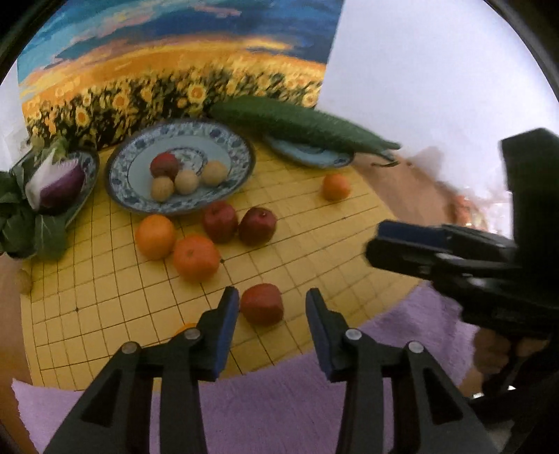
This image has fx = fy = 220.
* **how much farther the point at 290,74 is than the point at 147,95:** 63 mm
* **which farther the point at 173,346 or the point at 442,196:** the point at 442,196
* **closest to lens, the point at 103,247 or the point at 254,74:** the point at 103,247
* **sensor-to-point at 294,245 distance:** 199 mm
* **line length the point at 442,196 to the point at 254,74:** 445 mm
